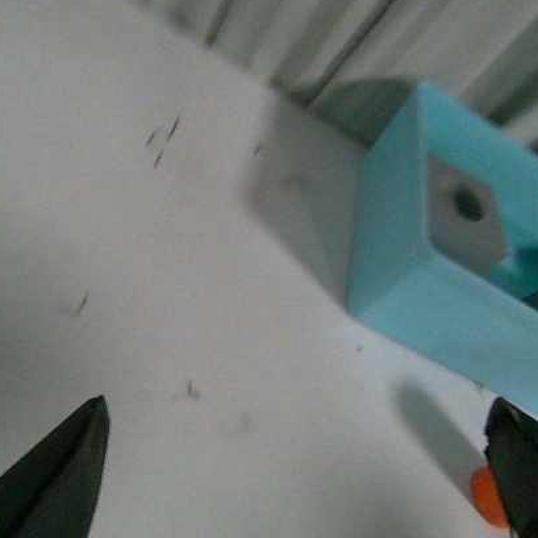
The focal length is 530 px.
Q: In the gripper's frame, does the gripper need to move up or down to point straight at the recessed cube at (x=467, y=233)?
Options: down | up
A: down
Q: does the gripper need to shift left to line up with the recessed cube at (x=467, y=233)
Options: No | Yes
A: No
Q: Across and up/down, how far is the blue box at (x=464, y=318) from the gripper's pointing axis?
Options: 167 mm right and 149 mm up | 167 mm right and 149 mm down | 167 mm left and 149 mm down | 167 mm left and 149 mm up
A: 167 mm right and 149 mm down
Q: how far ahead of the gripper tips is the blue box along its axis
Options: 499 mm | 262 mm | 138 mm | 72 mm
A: 262 mm
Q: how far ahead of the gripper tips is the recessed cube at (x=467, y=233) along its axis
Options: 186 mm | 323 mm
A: 323 mm
